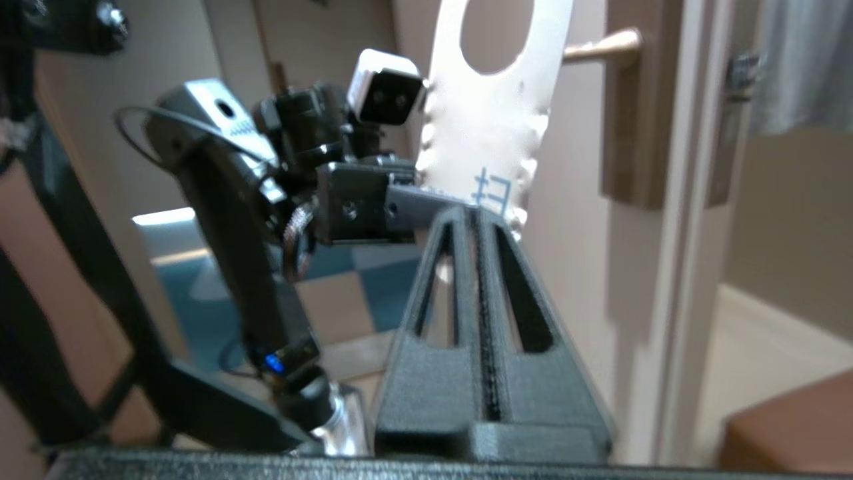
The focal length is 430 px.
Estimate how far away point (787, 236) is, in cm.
85.6
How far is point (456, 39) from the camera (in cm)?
22.4
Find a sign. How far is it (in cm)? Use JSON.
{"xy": [490, 133], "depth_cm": 20.8}
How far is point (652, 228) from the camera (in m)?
0.440
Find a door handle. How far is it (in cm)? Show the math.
Pixel: (600, 47)
Edge pixels: (571, 63), (642, 43)
Size in pixels = sqrt((642 - 571)**2 + (63 - 43)**2) = 74 px
Actual size ~ 6.3 cm
Depth = focal length * actual size / size in pixels = 430 * 6.3 / 74 = 36.6 cm
